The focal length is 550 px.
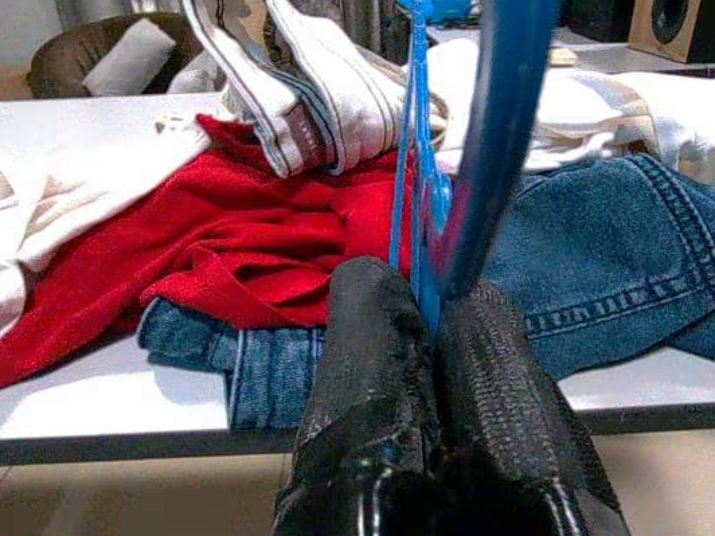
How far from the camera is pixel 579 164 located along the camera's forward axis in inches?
11.12

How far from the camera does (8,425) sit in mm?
244

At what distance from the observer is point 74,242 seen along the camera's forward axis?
29.3 cm

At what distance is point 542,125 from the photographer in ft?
0.947

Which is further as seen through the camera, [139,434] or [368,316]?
[139,434]

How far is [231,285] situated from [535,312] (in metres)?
0.144

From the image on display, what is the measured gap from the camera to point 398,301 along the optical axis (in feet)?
0.242

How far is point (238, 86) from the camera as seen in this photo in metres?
0.248

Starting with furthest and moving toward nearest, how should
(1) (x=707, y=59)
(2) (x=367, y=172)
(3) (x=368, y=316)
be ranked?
1. (1) (x=707, y=59)
2. (2) (x=367, y=172)
3. (3) (x=368, y=316)

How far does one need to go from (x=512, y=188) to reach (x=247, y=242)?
222mm

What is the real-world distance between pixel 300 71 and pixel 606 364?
21.1 cm

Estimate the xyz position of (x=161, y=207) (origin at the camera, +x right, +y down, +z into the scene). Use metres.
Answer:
(-0.104, -0.033, 0.290)

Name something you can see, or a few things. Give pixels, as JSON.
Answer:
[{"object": "blue rod", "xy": [487, 132]}]

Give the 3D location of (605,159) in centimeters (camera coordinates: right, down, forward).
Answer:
(12.9, -5.7, 27.4)

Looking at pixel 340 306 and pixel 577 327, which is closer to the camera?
pixel 340 306

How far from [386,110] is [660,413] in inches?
7.64

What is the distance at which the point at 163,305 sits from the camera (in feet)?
0.850

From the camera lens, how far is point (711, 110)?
1.005ft
